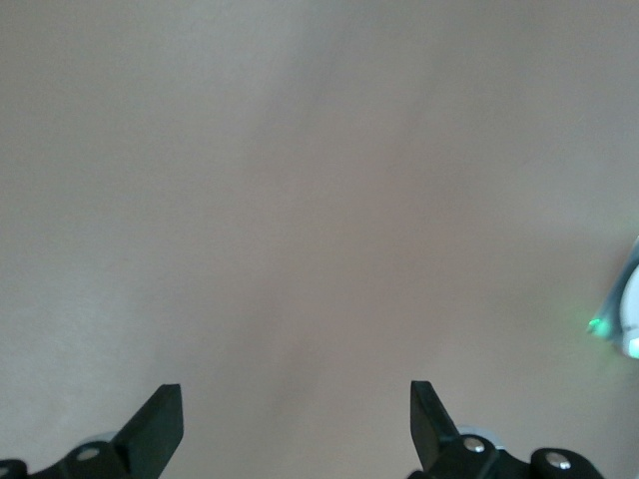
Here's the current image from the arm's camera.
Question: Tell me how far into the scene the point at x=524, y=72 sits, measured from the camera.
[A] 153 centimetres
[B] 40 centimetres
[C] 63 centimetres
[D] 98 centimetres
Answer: [B]

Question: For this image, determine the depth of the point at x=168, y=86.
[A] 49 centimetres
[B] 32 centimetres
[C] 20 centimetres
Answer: [B]

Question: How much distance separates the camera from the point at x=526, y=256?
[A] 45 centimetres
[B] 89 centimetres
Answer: [A]

